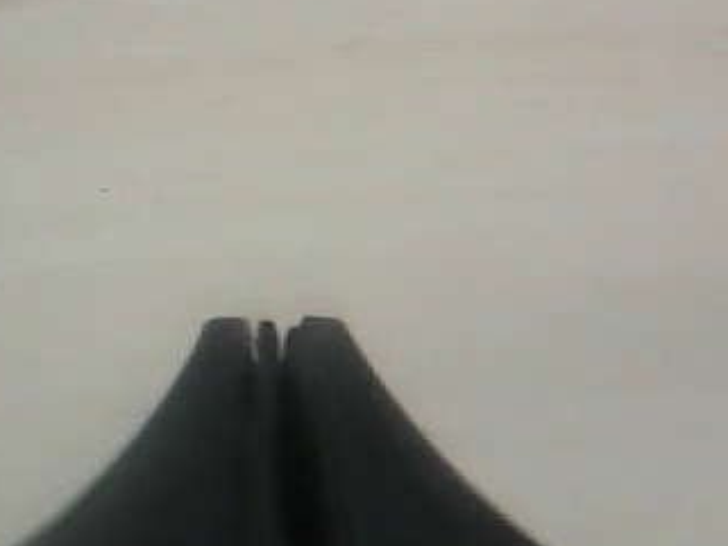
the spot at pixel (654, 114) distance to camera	49.3 centimeters
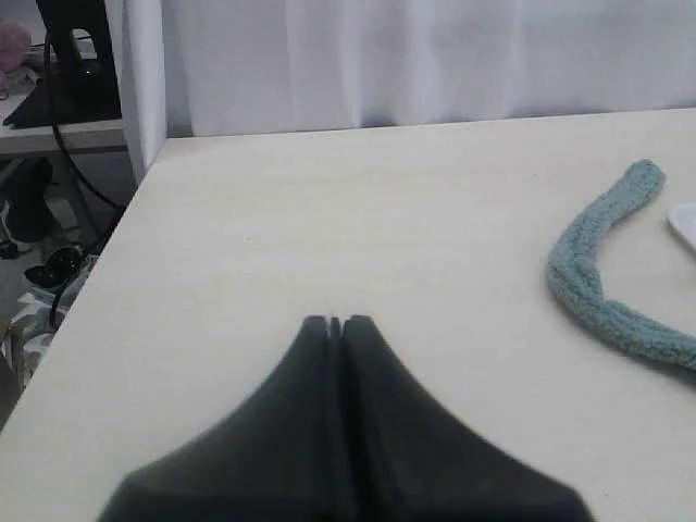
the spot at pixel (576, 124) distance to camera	63.4 centimeters
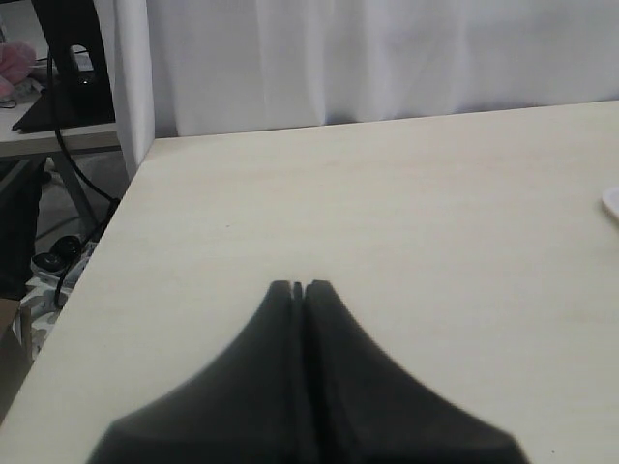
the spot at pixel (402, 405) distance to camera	6.5 centimeters
